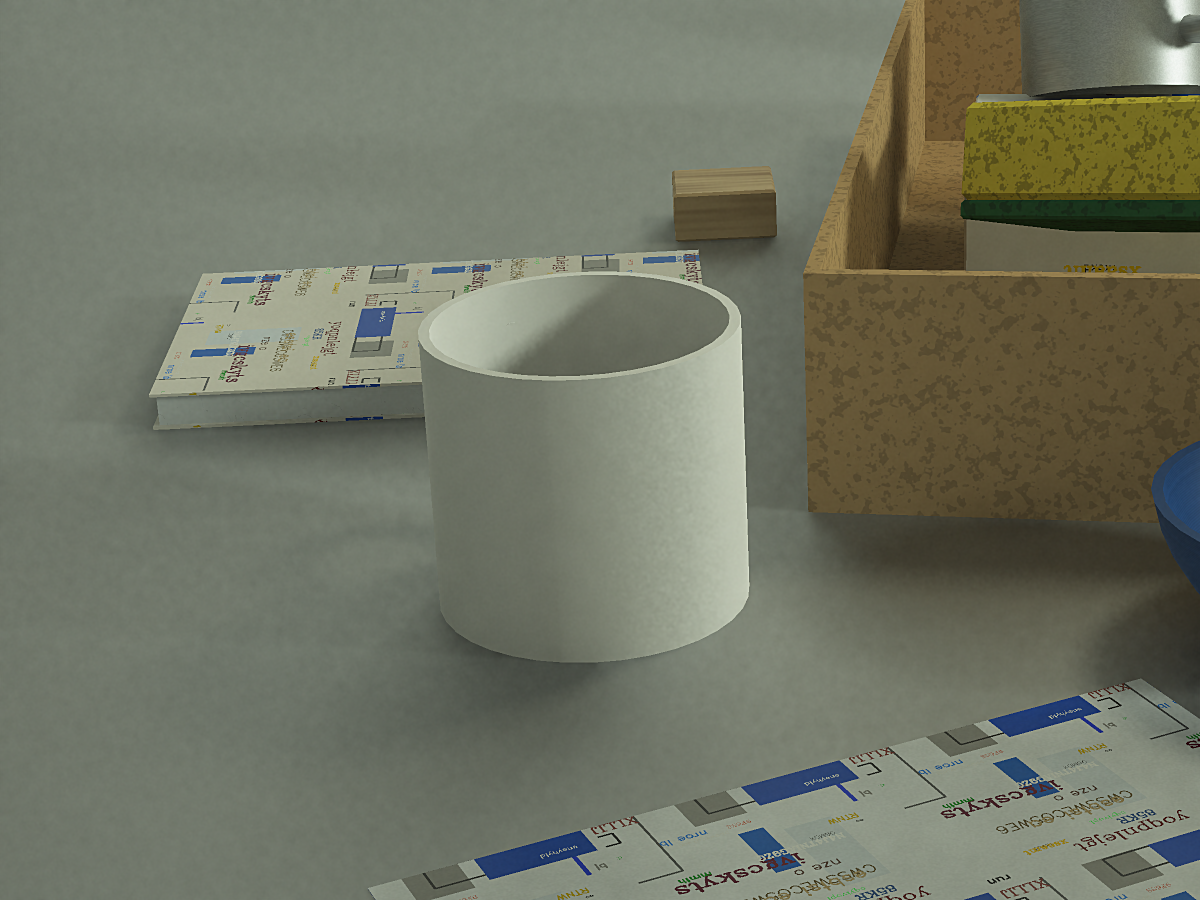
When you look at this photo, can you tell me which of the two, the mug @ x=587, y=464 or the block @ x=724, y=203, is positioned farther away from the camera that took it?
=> the block
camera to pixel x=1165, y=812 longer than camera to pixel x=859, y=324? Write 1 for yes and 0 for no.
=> 0
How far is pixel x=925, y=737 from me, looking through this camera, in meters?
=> approximately 0.642 metres
